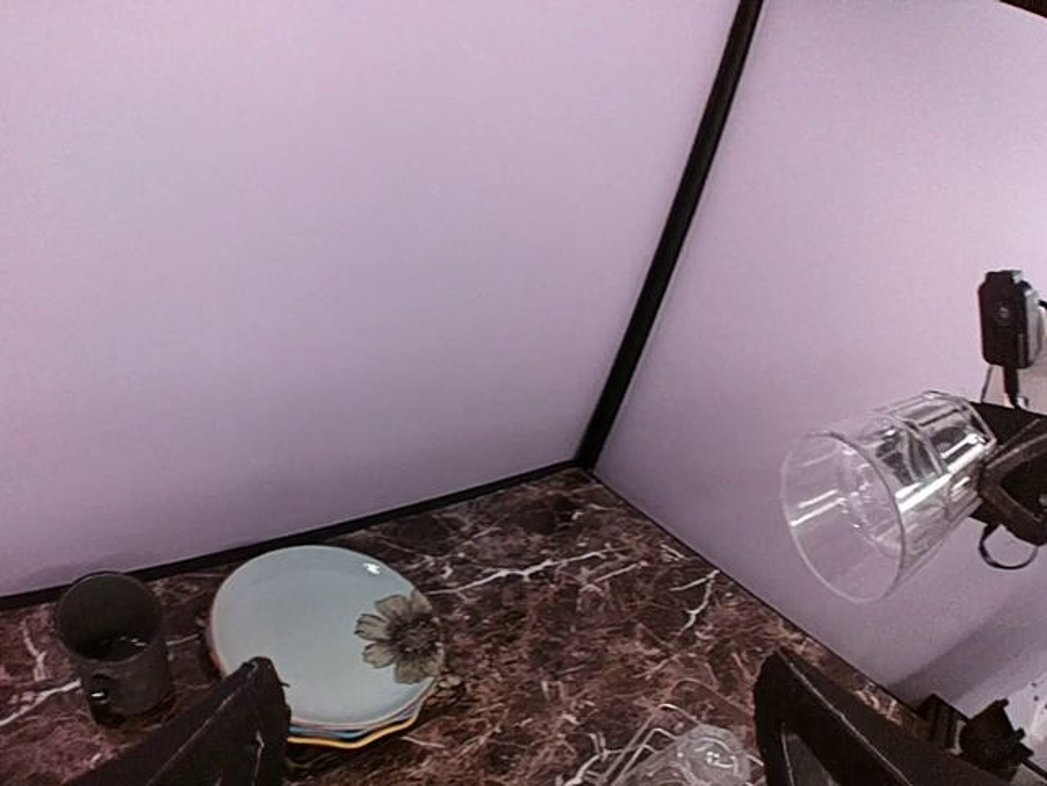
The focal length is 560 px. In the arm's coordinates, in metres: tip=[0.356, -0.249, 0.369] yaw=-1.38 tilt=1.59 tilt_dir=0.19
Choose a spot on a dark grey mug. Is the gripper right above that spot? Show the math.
Dark grey mug: pixel (107, 614)
Going straight down, the gripper lands: below the image
Error right in the image ≈ -0.261 m
Error up in the image ≈ 0.195 m
Image right, in the arm's axes = (cos(yaw), sin(yaw)) = (cos(-1.38), sin(-1.38)) = (0.190, -0.982)
Image up, in the arm's axes = (-sin(yaw), cos(yaw)) = (0.982, 0.190)
Move = error right × image right + error up × image up = -0.261 × (0.190, -0.982) + 0.195 × (0.982, 0.190) = (0.142, 0.293) m
Goal = tip + move = (0.356, -0.249) + (0.142, 0.293) = (0.498, 0.044) m
Length of the move = √(0.142² + 0.293²) = 0.326 m
Lined up (within 0.02 m)? 0.326 ≥ 0.02, so no
